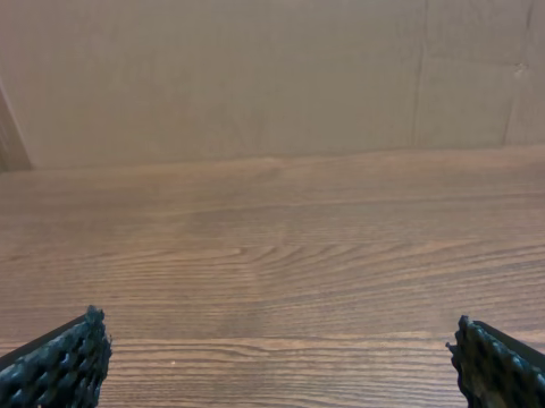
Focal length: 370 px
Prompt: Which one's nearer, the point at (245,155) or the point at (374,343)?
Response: the point at (374,343)

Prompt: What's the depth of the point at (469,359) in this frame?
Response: 88 mm

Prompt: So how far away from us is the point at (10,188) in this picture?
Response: 608 mm

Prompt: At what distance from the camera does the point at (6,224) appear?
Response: 504 mm

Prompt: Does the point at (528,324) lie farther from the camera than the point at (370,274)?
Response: nope

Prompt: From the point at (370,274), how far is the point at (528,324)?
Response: 131 mm

